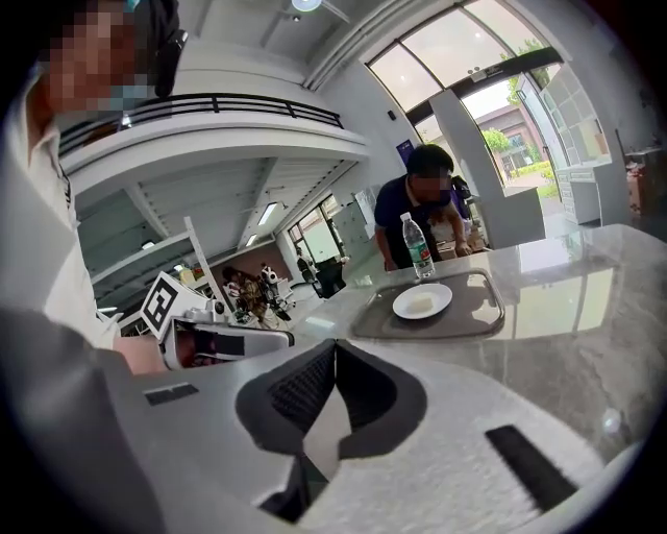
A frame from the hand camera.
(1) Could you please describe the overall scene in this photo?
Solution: A gripper with dark textured jaws reaches towards a shiny table in a bright, high-ceilinged indoor space with a railed upper level. Several items are set out on the table, and a person leans over its far side while another stands close by on the left. Large windows and a doorway let in daylight and show greenery outside.
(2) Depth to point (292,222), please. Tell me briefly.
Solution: Measured from the camera, point (292,222) is 5.21 m away.
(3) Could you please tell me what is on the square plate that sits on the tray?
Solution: The plate is actually round; a small pale item is on it.
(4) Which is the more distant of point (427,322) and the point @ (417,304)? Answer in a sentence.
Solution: Of point (427,322) and the point @ (417,304), the one farther from the camera is the point @ (417,304).
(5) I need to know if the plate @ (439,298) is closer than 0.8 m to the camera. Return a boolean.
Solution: true
